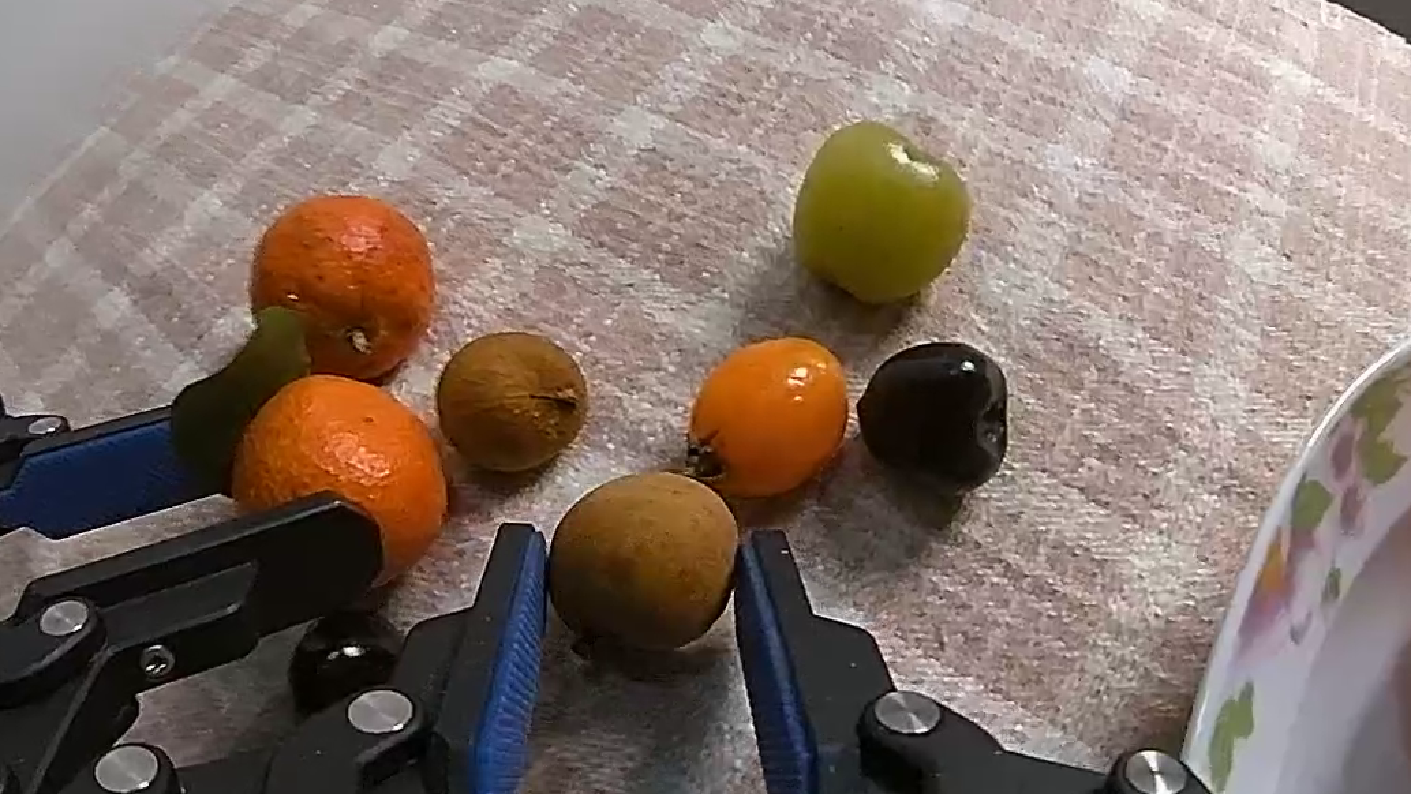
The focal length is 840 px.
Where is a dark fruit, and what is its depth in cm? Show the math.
Pixel: (932, 405)
Edges: (930, 480), (934, 342)
Span in the image = sqrt((934 - 930)^2 + (480 - 342)^2) = 138 px
Physical span: about 2.2 cm
Distance from the camera = focal length * physical span / span in the image = 840 * 2.2 / 138 = 13.4 cm
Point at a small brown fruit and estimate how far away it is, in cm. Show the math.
Pixel: (506, 393)
Edges: (435, 401), (586, 401)
Span in the image = 586 - 435 = 151 px
Physical span: about 2.7 cm
Distance from the camera = focal length * physical span / span in the image = 840 * 2.7 / 151 = 15.0 cm
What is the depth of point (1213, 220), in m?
0.155
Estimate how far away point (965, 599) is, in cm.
12.8
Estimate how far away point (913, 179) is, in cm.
14.3
